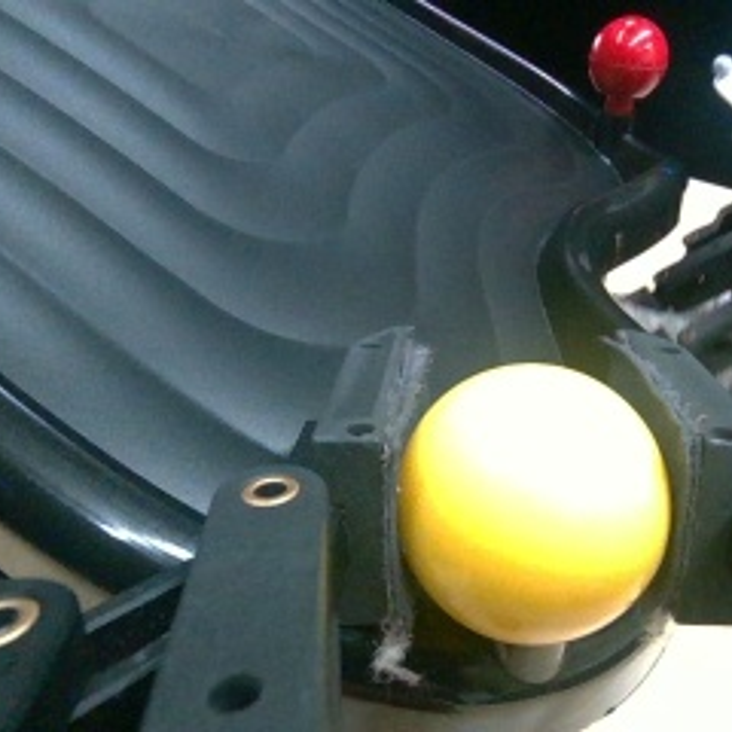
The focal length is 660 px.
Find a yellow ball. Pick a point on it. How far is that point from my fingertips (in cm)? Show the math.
Where the fingertips would meet: at (508, 410), depth ~ 11.4 cm
Yellow ball: at (535, 501), depth ~ 7.6 cm
Ahead = object depth - fingertip depth = 7.6 - 11.4 = -3.8 cm
Right of the fingertips ~ 0.0 cm
Down from the fingertips ~ 0.8 cm
Straight-line distance = sqrt(ahead**2 + right**2 + down**2) = sqrt((-3.8)**2 + 0.0**2 + 0.8**2) = 3.9 cm
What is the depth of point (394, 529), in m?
0.082
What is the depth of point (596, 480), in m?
0.078
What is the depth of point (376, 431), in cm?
7.8
